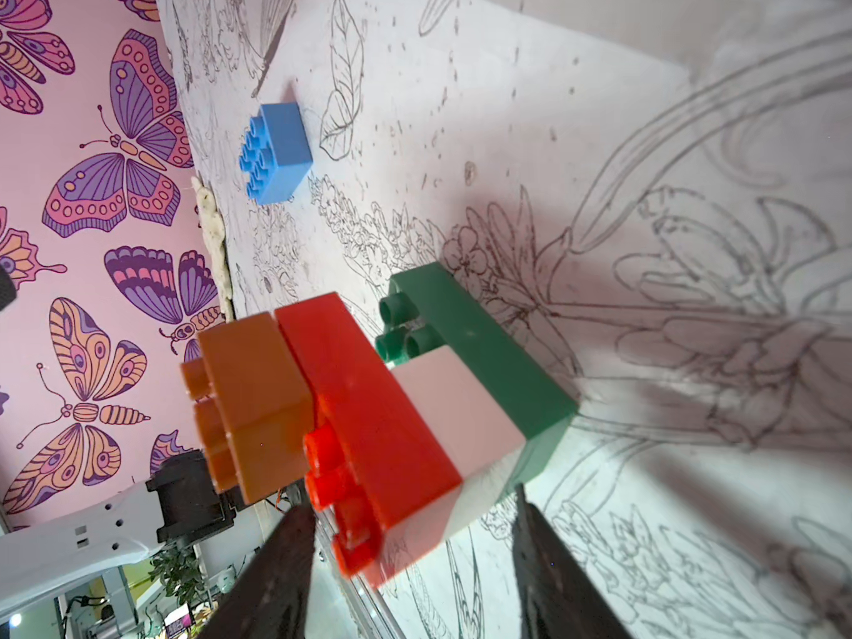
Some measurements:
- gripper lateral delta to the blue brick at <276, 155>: left 0.069 meters
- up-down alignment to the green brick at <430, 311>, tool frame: up 0.025 meters
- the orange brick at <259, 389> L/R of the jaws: left
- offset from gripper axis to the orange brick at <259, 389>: left 0.036 meters, then up 0.024 meters
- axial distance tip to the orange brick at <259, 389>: 0.016 meters
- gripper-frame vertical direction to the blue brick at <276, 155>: up
